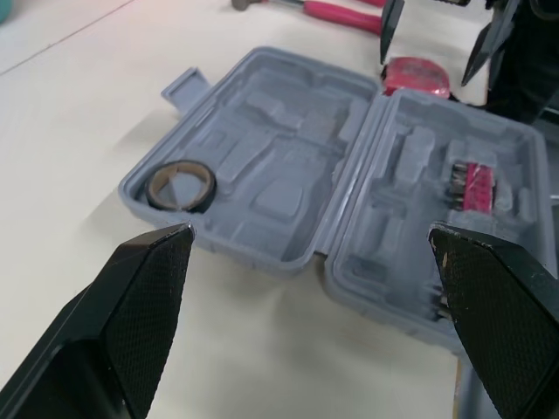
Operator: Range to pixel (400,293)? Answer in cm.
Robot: 18.7 cm or so.
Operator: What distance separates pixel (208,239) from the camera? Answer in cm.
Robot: Pixel (208,239) sits about 18.9 cm away.
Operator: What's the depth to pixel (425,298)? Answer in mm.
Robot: Close to 187 mm.
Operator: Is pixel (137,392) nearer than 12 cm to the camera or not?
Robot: yes
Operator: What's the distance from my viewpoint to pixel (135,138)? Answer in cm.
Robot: 26.1 cm from the camera.
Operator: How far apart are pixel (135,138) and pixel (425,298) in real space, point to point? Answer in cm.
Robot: It's about 22.9 cm.
